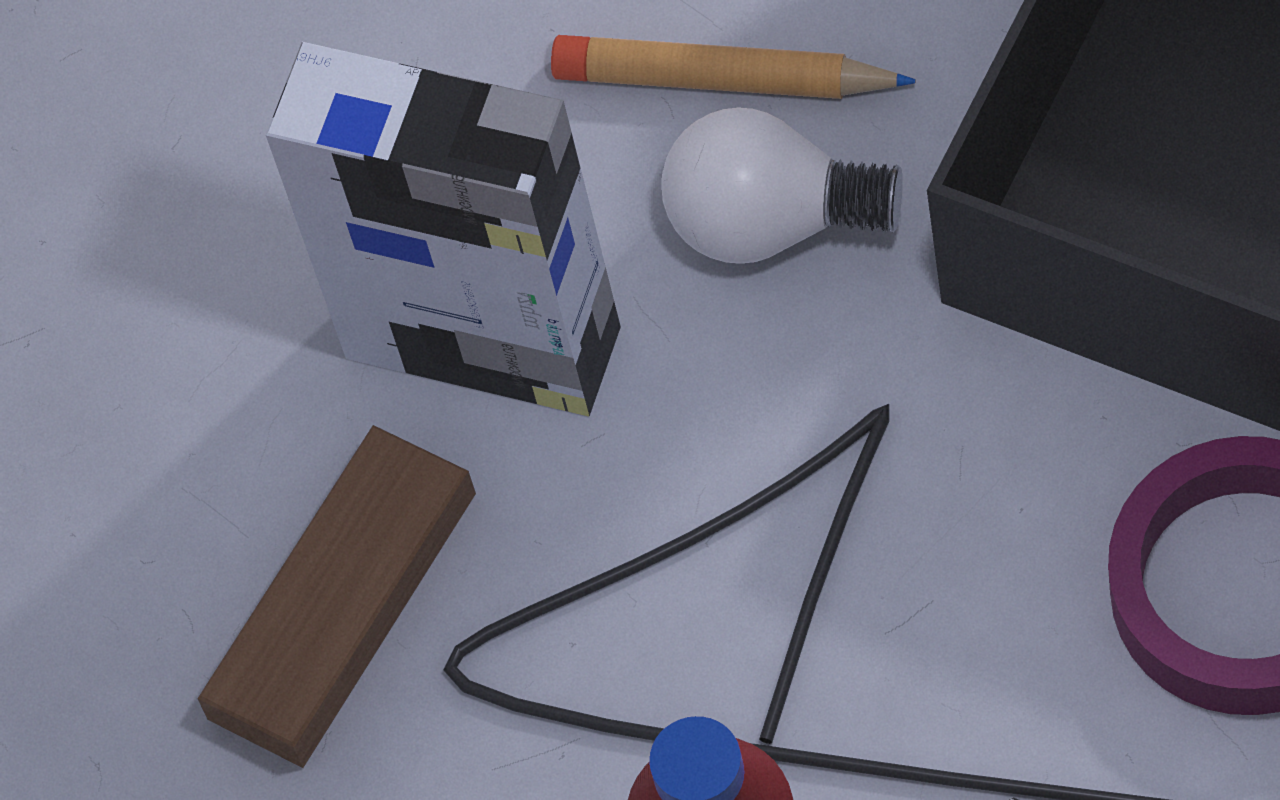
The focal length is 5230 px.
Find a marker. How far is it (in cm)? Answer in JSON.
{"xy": [716, 67], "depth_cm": 198.9}
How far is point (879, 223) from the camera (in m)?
1.937
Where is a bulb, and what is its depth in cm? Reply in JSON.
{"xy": [766, 187], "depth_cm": 192.3}
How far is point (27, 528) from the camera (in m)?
1.953
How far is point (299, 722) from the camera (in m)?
1.881
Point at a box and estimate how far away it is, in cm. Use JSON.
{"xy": [447, 226], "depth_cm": 183.6}
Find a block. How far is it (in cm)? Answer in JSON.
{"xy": [337, 596], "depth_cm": 190.2}
